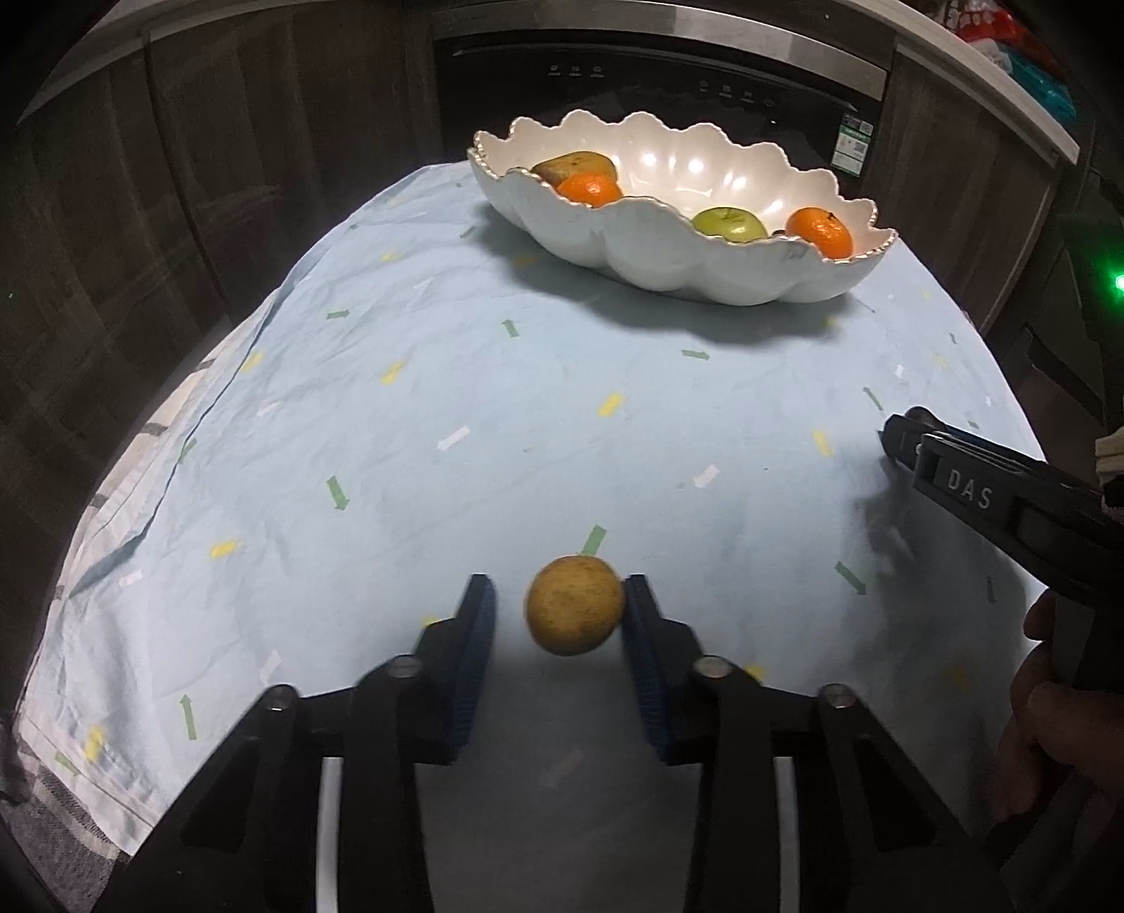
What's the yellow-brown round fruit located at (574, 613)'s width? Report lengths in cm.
The span of the yellow-brown round fruit located at (574, 613) from edge to edge is 2.7 cm.
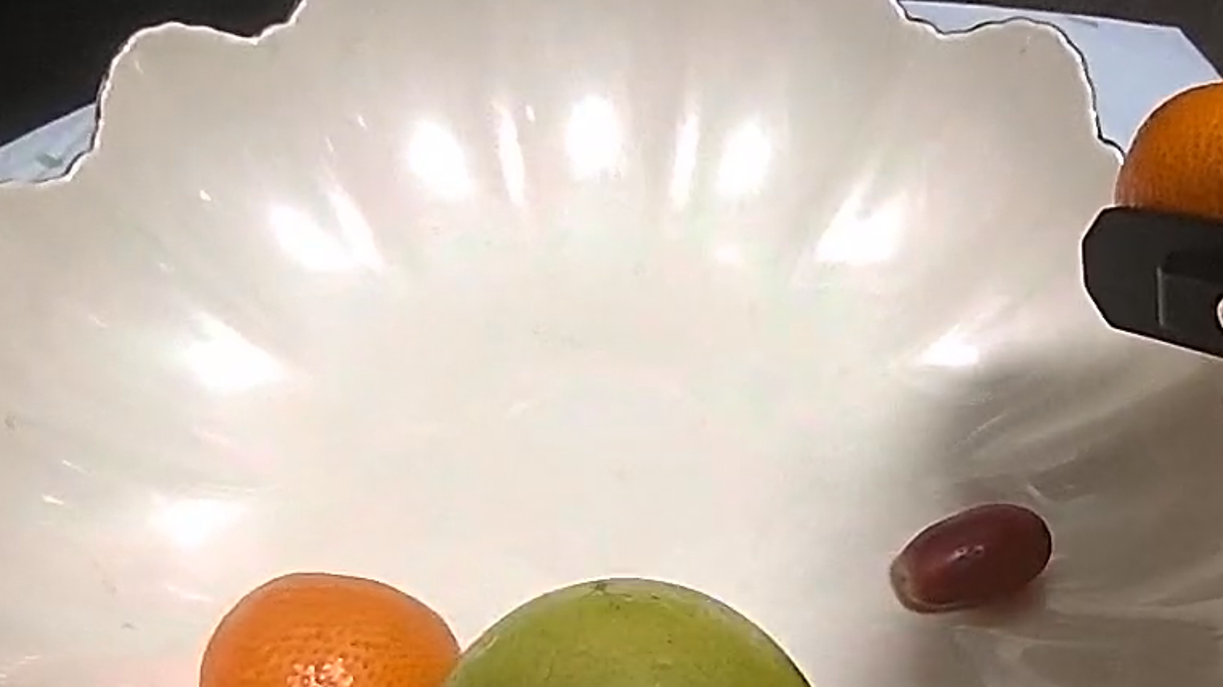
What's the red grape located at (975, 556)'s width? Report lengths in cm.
The span of the red grape located at (975, 556) from edge to edge is 2.0 cm.
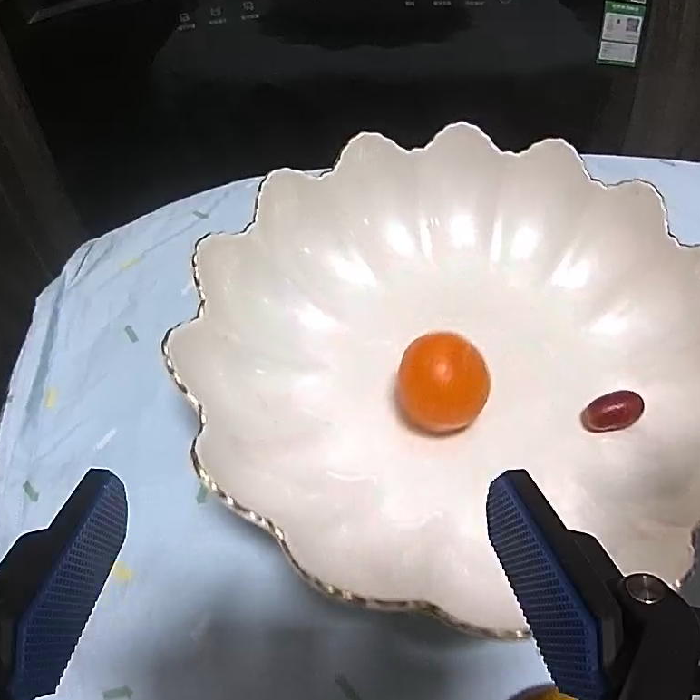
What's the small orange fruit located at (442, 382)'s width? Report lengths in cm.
The span of the small orange fruit located at (442, 382) from edge to edge is 4.4 cm.
